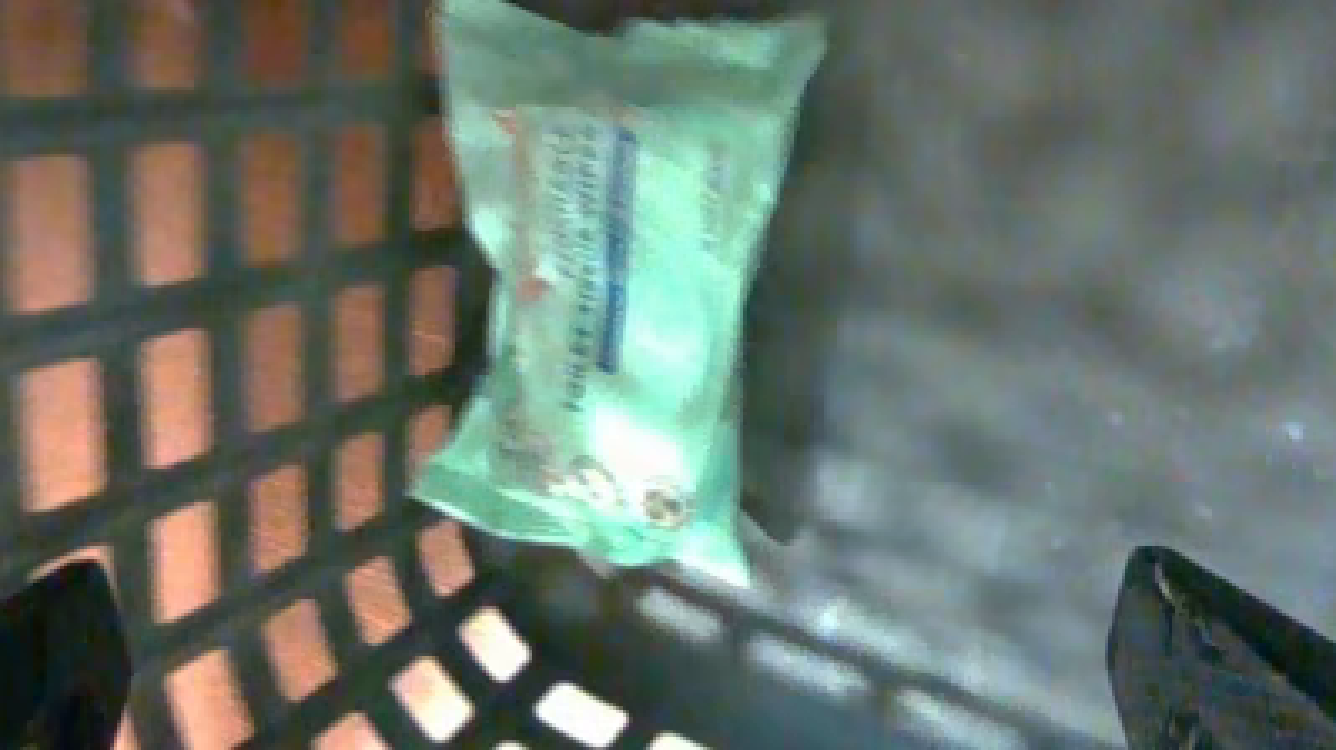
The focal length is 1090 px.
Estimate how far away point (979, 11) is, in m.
0.212
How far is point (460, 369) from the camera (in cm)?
27.1
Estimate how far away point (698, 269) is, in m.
0.213
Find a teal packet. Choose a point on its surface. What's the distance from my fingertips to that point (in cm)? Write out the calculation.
Where the fingertips would meet: pixel (614, 615), depth ≈ 9.5 cm
Teal packet: pixel (617, 128), depth ≈ 21.4 cm
Forward = object depth - fingertip depth = 21.4 - 9.5 = 11.9 cm
Right of the fingertips ≈ -0.1 cm
Down from the fingertips ≈ -5.4 cm
Total distance = √(forward² + right² + down²) = √(11.9² + (-0.1)² + (-5.4)²) = 13.1 cm
